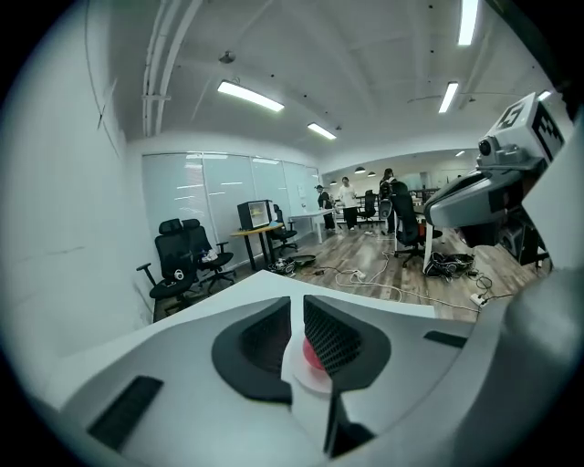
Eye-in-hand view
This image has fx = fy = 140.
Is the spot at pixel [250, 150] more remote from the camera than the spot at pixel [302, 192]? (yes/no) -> no
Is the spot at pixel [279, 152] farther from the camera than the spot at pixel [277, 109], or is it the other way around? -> the spot at pixel [279, 152]
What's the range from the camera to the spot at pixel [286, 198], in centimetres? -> 379 centimeters
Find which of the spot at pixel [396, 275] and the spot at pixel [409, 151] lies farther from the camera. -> the spot at pixel [409, 151]
